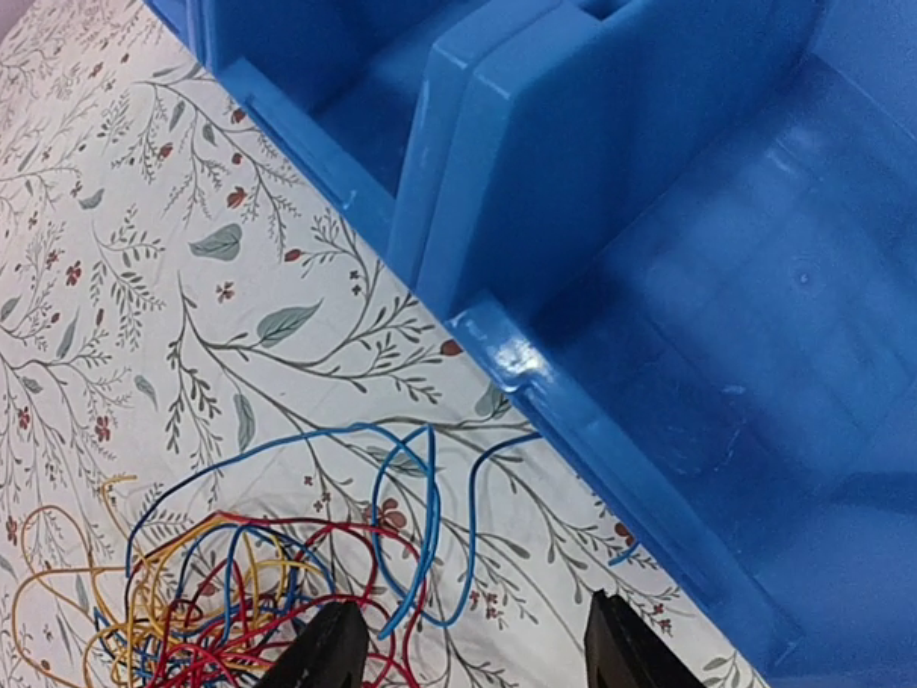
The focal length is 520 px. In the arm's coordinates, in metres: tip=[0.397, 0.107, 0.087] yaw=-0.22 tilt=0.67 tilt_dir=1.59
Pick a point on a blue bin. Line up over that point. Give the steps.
Blue bin: at (666, 207)
Where the gripper would land: (514, 554)
Gap right in the picture ≈ 0.064 m
Gap up in the picture ≈ 0.124 m
Picture right, in the arm's axes = (cos(yaw), sin(yaw)) = (cos(-0.22), sin(-0.22)) = (0.976, -0.218)
Picture up, in the arm's axes = (-sin(yaw), cos(yaw)) = (0.218, 0.976)
Move = gap right * picture right + gap up * picture up = 0.064 * (0.976, -0.218) + 0.124 * (0.218, 0.976) = (0.089, 0.107) m
Target = tip + move = (0.397, 0.107) + (0.089, 0.107) = (0.486, 0.214) m
Length of the move = sqrt(0.089^2 + 0.107^2) = 0.139 m
Lined up already (within 0.02 m)? 0.139 >= 0.02, so no
